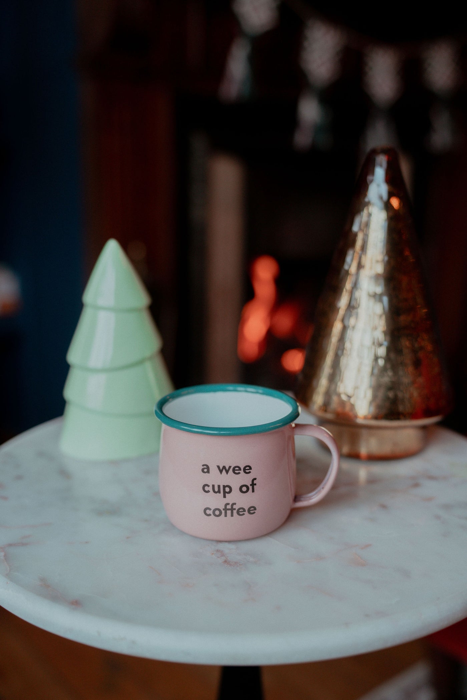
Query: What is the maximum extent of the white mug interior in centimeters? Answer in JSON.
Result: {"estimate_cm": 8.2}
Query: Which is nearer to us in this shot, the white mug interior or the teal mug rim? Answer in JSON.
Result: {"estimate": "teal mug rim"}
Query: Determine the physical width of the pink enamel mug. I need it in centimeters. Answer in JSON.
Result: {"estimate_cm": 9.9}
Query: Hey, how wide's the mint green ceramic tree near (112, 367) in centimeters? Answer in JSON.
Result: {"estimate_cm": 6.9}
Query: farther from camera: the pink enamel mug or the mint green ceramic tree near (112, 367)? Answer in JSON.
Result: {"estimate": "mint green ceramic tree"}
